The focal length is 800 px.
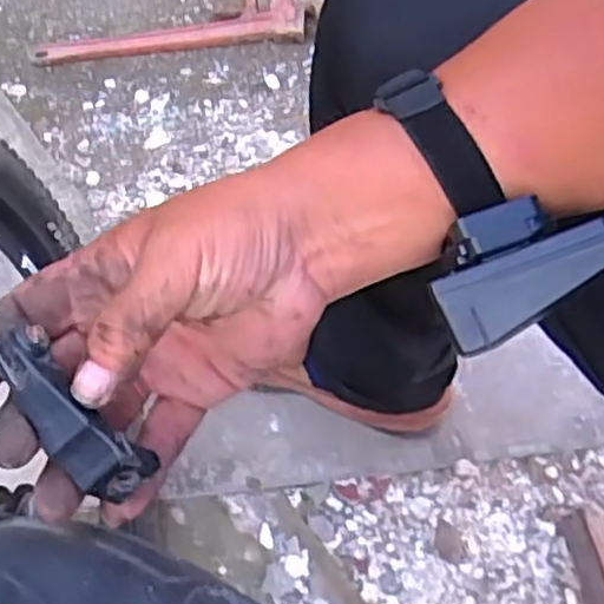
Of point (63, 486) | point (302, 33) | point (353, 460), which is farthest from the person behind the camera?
point (302, 33)

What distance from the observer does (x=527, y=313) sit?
0.322 meters

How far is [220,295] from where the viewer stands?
29.9 cm

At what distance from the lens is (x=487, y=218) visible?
1.044ft

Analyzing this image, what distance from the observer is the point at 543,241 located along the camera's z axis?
12.35 inches

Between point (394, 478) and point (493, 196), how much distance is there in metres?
0.476

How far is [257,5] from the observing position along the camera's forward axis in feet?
3.273

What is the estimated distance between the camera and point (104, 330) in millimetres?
287

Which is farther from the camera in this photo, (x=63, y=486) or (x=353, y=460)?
(x=353, y=460)

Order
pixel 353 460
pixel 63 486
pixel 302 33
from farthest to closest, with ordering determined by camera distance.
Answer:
pixel 302 33 → pixel 353 460 → pixel 63 486

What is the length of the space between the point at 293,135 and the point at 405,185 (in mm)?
626

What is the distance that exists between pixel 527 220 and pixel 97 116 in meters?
0.776

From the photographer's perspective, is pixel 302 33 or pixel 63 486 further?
pixel 302 33

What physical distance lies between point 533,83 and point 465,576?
1.723ft

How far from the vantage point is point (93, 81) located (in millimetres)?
996

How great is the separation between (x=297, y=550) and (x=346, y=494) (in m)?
0.063

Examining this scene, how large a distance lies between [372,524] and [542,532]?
138 millimetres

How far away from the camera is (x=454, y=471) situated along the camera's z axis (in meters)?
0.761

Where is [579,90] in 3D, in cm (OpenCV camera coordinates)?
(10.7, -8.4, 31.9)

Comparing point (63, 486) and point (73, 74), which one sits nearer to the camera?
point (63, 486)

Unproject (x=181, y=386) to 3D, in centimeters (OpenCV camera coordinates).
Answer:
(-5.0, 3.3, 33.8)

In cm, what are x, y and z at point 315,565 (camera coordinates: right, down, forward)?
(0.7, 21.8, 74.4)

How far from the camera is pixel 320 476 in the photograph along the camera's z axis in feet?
2.520
